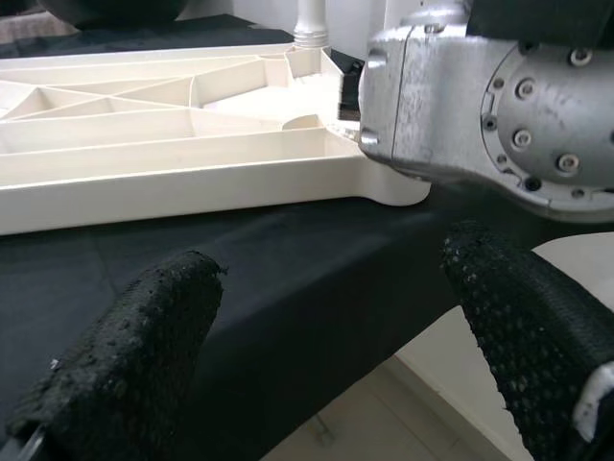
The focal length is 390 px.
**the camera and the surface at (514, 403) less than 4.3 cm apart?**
No.

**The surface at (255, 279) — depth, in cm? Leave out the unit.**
22.1

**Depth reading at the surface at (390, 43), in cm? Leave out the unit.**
13.8

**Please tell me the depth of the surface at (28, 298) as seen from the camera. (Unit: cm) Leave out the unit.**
21.0

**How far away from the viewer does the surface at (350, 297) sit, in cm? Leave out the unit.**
24.2

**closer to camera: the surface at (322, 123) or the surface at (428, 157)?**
surface at (428, 157)

